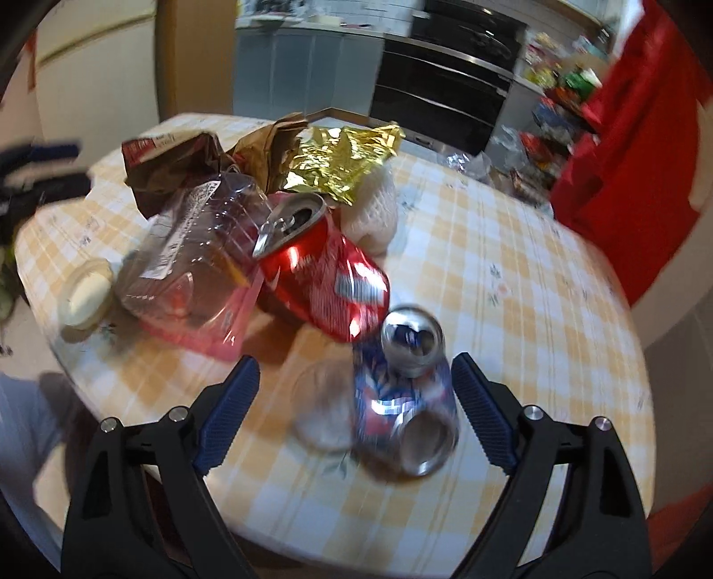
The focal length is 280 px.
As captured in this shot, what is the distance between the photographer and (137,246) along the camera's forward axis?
0.246 m

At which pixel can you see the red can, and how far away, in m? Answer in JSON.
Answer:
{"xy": [321, 280], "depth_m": 0.149}

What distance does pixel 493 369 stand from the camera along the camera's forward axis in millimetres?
227

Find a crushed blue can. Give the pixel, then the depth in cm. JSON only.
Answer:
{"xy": [401, 401], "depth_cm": 18.4}

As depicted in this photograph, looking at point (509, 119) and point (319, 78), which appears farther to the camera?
point (319, 78)

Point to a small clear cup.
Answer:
[321, 409]

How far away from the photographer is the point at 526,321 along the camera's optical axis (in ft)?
0.892

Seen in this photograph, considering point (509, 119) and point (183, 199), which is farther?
point (509, 119)

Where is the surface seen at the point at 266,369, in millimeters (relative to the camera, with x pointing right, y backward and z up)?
(-70, -197, -65)

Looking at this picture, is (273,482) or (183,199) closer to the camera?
(273,482)

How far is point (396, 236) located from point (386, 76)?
1.854 m

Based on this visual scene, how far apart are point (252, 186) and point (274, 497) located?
216mm

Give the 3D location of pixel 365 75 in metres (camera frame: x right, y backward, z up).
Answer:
(0.060, -1.559, 1.517)

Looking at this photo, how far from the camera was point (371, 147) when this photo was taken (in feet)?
0.845

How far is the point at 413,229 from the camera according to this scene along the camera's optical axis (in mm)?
334

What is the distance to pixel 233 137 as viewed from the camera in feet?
1.452

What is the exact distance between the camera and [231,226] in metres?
0.158

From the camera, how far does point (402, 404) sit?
18.2 cm

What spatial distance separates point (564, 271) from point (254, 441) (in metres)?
0.468

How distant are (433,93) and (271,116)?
1.072 metres

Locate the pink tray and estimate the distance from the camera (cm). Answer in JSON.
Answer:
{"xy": [229, 331], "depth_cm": 16.3}
